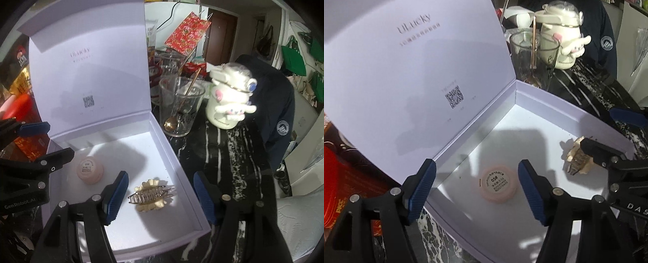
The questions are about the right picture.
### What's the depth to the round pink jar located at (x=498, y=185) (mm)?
about 171 mm

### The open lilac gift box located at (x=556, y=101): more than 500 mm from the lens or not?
no

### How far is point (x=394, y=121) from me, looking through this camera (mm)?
about 119 mm

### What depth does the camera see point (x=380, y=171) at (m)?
about 0.172 m

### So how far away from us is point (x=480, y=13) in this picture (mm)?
about 153 mm

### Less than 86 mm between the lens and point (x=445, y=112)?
no

